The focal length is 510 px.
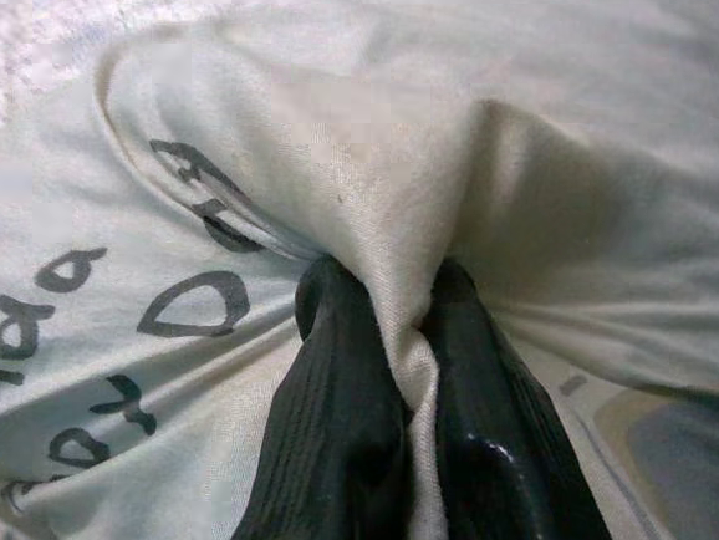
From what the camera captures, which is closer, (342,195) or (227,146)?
(342,195)

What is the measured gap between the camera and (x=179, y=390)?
0.352ft

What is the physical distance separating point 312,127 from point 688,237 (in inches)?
3.82

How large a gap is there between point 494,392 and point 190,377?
7.0cm

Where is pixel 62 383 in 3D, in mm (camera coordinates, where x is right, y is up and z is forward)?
(-64, -24, 108)

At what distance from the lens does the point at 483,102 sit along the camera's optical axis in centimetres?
8.8

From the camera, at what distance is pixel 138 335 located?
109mm

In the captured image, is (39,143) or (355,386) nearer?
(355,386)

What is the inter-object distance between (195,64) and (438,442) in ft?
0.30

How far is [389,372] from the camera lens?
6.5 centimetres

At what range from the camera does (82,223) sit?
0.12 metres

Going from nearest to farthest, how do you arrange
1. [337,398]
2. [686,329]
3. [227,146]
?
[337,398]
[227,146]
[686,329]

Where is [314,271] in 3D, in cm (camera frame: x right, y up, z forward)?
(-0.7, 0.0, 8.2)

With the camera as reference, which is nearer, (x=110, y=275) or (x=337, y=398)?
(x=337, y=398)

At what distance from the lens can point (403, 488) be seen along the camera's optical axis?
0.06 meters

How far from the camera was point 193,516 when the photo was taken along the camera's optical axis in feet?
0.33

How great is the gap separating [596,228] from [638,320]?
0.079 ft

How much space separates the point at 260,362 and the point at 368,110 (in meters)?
0.06

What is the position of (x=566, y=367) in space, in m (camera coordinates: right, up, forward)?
(0.048, -0.022, 0.118)

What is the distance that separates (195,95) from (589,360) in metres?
0.10

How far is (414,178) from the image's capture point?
73 millimetres

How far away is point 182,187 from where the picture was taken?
4.44 inches

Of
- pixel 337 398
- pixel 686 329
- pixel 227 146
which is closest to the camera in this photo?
pixel 337 398
